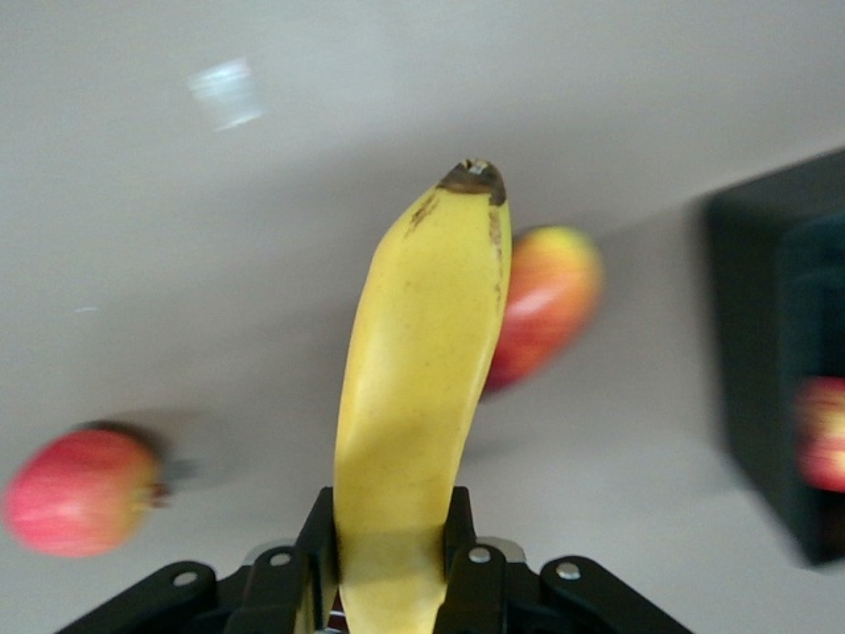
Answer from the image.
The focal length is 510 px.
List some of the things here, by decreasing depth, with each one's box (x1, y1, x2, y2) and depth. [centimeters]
1. red apple: [4, 429, 164, 557], 30.8 cm
2. red apple: [485, 226, 603, 392], 28.5 cm
3. clear plastic piece: [187, 58, 264, 131], 27.7 cm

